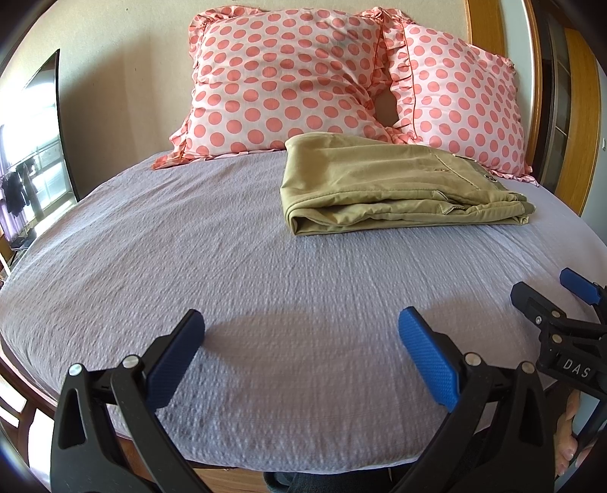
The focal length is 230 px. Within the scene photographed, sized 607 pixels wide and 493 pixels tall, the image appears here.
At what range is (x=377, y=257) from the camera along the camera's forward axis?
0.160m

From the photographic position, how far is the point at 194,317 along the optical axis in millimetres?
98

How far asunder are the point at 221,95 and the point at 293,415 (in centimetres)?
47.9

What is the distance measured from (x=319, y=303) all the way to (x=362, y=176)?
15.8 cm

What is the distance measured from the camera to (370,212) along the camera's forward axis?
173 mm

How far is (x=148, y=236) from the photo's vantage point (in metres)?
0.181

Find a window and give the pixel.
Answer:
(26,151)

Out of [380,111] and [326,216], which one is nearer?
[326,216]

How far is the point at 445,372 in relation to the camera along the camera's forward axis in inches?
2.40

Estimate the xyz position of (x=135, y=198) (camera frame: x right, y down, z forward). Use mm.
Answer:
(-229, -67, 253)

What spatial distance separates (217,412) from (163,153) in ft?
1.963

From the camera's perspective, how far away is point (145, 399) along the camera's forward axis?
0.158 ft

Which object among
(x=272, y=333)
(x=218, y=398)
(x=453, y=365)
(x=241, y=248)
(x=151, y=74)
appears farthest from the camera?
(x=151, y=74)

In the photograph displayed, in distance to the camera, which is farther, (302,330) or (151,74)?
(151,74)

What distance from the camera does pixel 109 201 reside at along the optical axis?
272 millimetres

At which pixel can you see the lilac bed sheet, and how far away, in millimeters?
(189,265), 154 millimeters

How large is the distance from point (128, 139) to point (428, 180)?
80.8 centimetres

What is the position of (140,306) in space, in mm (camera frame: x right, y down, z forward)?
(-105, 38, 120)

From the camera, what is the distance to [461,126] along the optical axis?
1.165 feet
